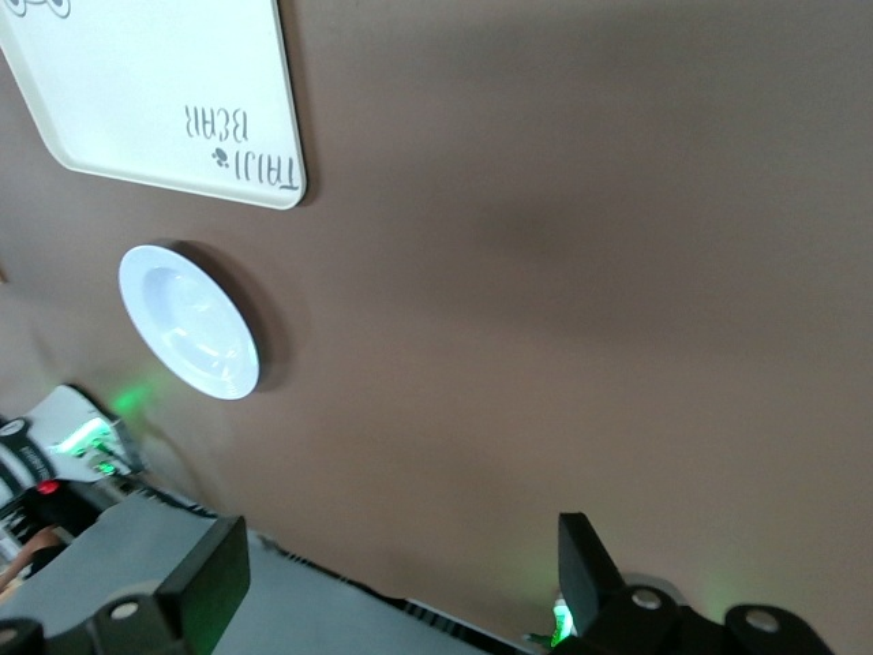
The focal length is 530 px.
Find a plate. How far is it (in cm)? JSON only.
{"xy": [193, 326], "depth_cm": 68.8}
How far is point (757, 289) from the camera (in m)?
0.35
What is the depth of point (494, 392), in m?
0.52
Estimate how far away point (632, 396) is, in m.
0.45
